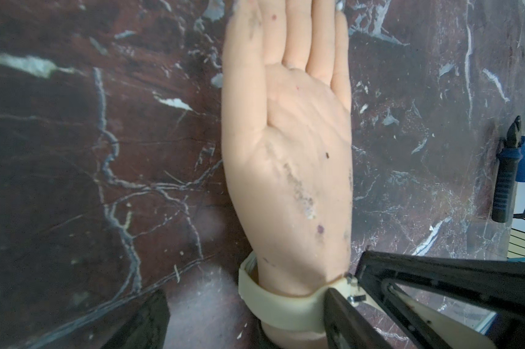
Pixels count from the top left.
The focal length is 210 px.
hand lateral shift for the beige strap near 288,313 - right: 2.0 centimeters
